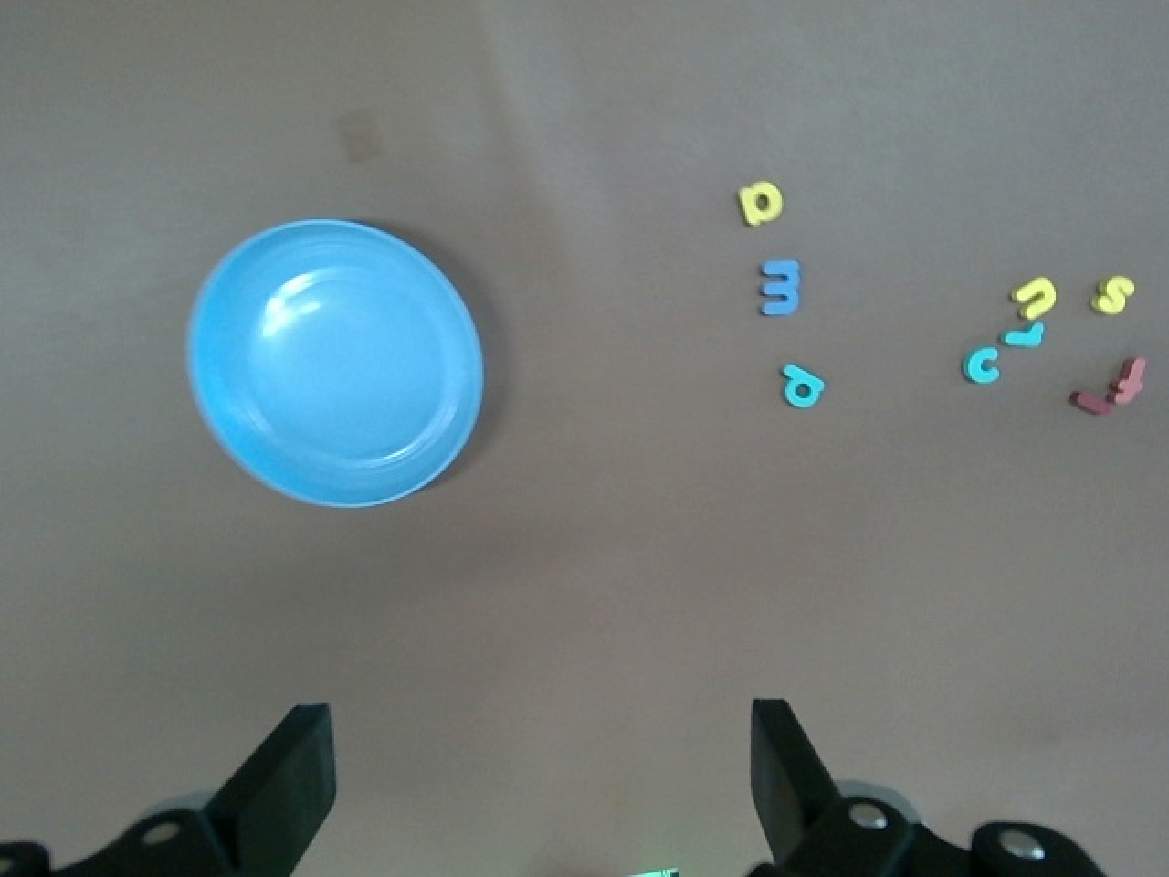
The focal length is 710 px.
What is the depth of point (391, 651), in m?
0.569
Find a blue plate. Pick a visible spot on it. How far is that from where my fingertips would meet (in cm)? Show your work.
Where the fingertips would meet: pixel (545, 714), depth ≈ 16.4 cm
Blue plate: pixel (335, 357), depth ≈ 49.9 cm
Forward = object depth - fingertip depth = 49.9 - 16.4 = 33.5 cm
Right of the fingertips ≈ -17.0 cm
Down from the fingertips ≈ -12.5 cm
Straight-line distance = sqrt(forward^2 + right^2 + down^2) = sqrt(33.5^2 + (-17.0)^2 + (-12.5)^2) = 39.6 cm
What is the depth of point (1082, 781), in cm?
60.7
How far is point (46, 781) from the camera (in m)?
0.601
